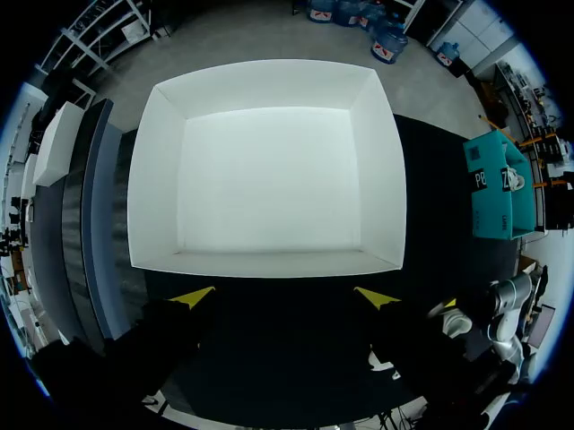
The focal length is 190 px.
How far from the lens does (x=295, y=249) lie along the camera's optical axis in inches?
13.61

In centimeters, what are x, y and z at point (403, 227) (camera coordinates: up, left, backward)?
(-0.9, -15.0, -20.8)

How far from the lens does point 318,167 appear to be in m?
0.346

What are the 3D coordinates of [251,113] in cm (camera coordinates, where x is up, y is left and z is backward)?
(22.1, 7.0, -34.4)

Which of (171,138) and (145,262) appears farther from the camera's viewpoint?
(171,138)

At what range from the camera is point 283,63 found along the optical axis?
0.217 m

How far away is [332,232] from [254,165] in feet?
0.635

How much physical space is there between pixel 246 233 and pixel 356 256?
0.200 m

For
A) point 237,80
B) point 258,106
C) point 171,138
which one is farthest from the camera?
point 258,106

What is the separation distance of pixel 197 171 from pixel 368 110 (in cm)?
34.1

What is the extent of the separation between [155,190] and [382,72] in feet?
1.970

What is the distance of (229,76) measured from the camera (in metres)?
0.239

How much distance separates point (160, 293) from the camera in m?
0.345

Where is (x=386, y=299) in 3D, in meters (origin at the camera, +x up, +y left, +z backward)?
(-0.038, -0.048, -0.076)

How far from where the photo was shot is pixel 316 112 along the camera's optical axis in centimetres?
34.6

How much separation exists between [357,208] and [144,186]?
37.9cm

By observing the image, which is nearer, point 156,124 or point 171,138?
point 156,124

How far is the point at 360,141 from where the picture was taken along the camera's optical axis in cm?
31.8

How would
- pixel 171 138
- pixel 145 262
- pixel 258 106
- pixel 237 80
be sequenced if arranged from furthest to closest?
pixel 258 106 > pixel 171 138 > pixel 237 80 > pixel 145 262

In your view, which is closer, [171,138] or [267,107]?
[171,138]

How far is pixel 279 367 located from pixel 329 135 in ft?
1.731

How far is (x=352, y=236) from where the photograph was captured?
1.135 feet

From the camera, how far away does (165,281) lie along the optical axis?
0.346 metres
